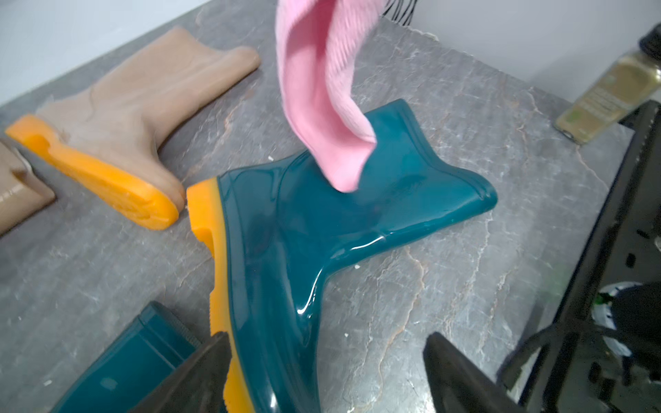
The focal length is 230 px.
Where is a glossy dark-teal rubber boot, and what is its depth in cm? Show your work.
Pixel: (283, 230)
Edge pixels: (210, 317), (496, 197)
Apparent size = sqrt((496 - 210)**2 + (317 - 197)**2) = 310 px
Real size ~ 26.3 cm
Depth = focal length * real size / apparent size = 230 * 26.3 / 310 = 19.5 cm
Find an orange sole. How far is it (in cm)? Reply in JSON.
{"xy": [132, 195], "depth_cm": 18.6}
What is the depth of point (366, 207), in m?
0.228
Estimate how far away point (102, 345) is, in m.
0.209
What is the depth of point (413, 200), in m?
0.228
